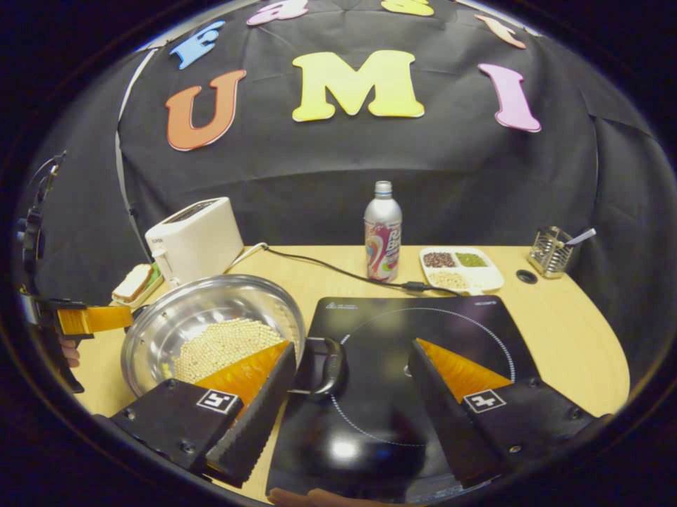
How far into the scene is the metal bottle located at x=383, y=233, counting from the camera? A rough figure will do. Relative to the camera, the metal bottle located at x=383, y=233 sits at a depth of 15 in.
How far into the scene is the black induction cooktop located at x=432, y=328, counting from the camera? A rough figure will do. Relative to the camera, the black induction cooktop located at x=432, y=328 sits at a depth of 10 in.
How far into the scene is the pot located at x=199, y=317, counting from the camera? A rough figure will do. Relative to the camera, the pot located at x=199, y=317 sits at a depth of 12 in.
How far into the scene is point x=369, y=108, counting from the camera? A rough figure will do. Relative to the camera, point x=369, y=108 sits at a depth of 19 in.
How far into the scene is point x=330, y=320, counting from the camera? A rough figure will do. Relative to the camera, point x=330, y=320 sits at a depth of 12 in.
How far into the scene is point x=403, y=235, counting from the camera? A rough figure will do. Relative to the camera, point x=403, y=235 sits at a depth of 26 in.
